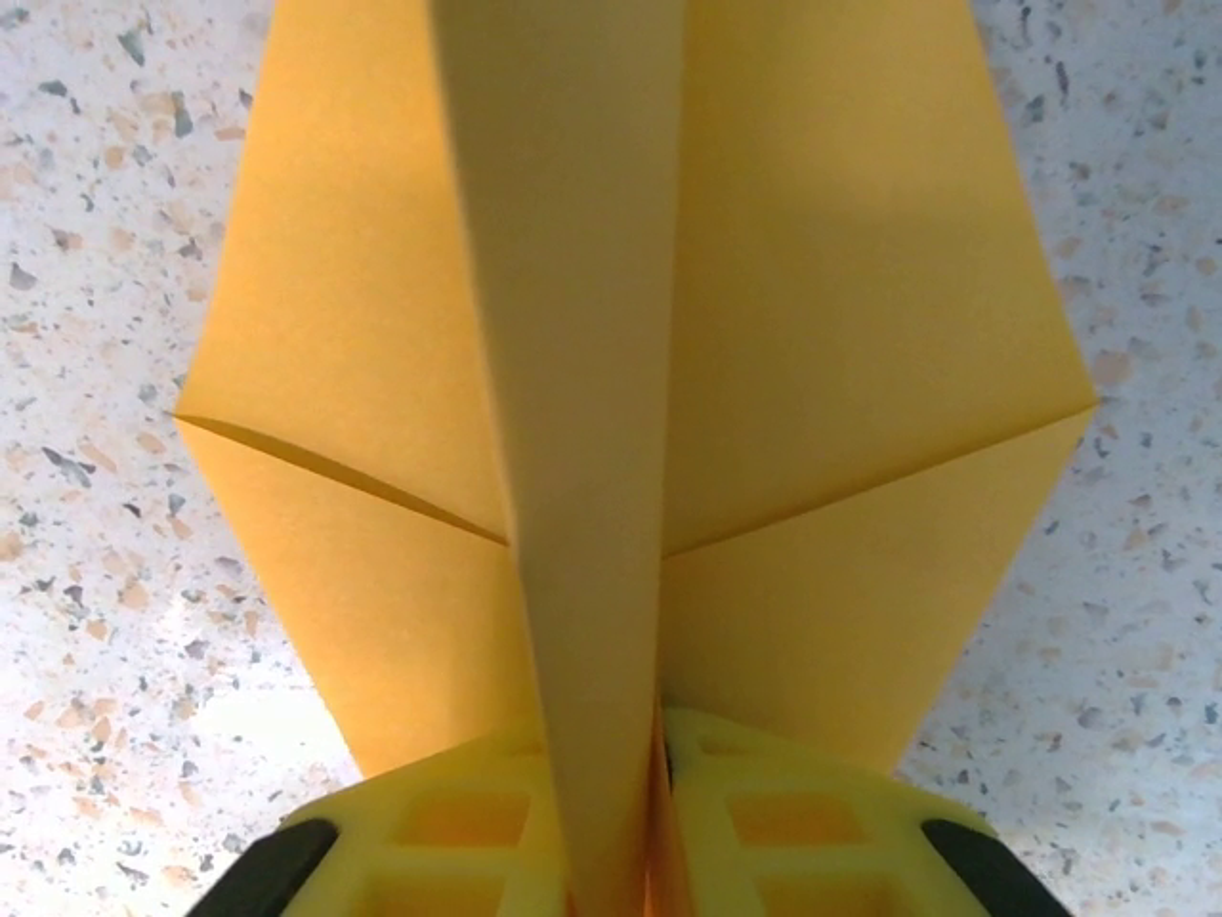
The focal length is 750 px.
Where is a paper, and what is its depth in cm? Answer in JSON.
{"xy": [791, 323], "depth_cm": 8.1}
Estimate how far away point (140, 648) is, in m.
0.094
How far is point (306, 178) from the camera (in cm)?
8.1
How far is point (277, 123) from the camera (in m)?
0.080
